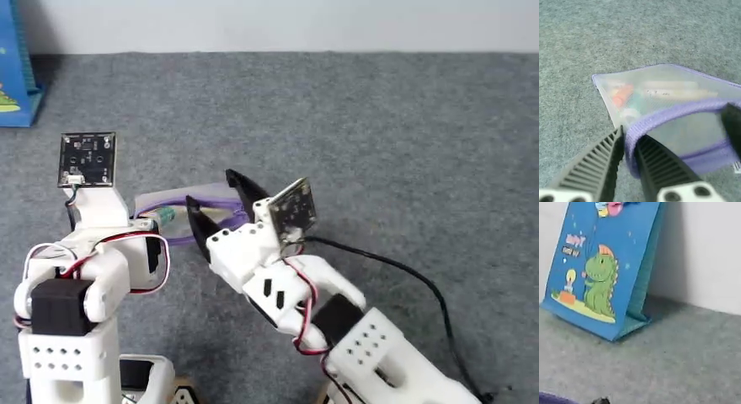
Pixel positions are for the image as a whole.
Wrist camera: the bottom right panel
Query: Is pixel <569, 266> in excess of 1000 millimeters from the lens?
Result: No
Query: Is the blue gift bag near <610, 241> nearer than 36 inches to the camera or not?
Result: Yes
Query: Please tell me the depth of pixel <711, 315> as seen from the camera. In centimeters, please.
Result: 54.6 centimeters
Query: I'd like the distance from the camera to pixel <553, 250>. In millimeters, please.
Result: 837 millimeters
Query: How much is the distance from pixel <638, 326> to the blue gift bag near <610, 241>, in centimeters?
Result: 13.5 centimeters
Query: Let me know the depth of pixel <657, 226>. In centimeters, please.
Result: 52.0 centimeters
